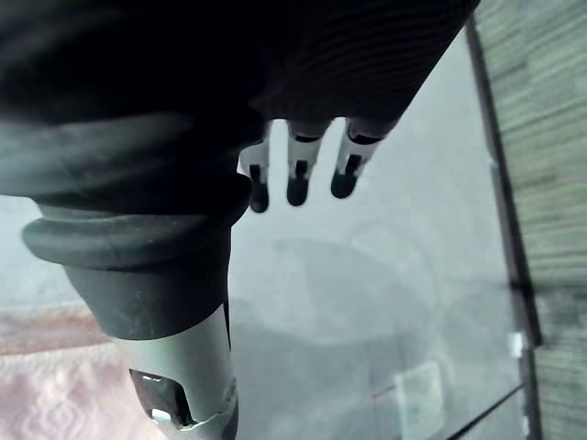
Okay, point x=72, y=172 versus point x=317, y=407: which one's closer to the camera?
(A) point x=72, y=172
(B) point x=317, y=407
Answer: (A) point x=72, y=172
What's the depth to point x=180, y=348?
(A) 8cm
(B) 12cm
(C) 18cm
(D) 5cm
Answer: (A) 8cm
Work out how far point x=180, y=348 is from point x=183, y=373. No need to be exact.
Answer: 1cm
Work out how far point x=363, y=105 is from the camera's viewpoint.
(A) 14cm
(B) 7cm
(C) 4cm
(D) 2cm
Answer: (B) 7cm
